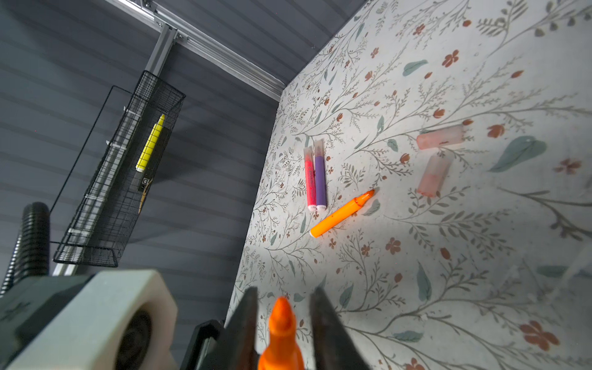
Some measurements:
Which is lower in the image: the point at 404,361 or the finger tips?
the point at 404,361
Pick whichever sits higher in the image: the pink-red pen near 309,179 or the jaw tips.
the pink-red pen near 309,179
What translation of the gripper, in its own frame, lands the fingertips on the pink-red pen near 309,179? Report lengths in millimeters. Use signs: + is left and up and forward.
(-47, -80, 275)
